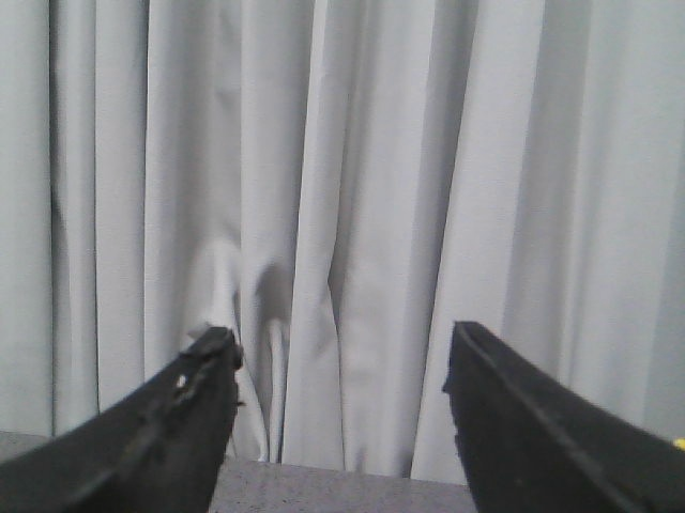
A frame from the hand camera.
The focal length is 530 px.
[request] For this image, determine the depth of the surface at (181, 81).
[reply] Approx. 24.9 inches.
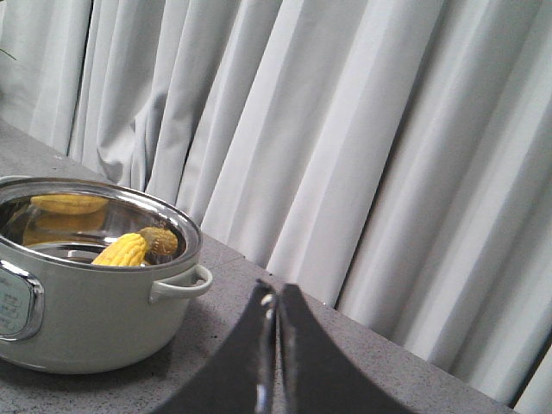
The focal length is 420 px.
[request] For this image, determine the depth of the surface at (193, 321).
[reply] Approx. 23.0 inches.
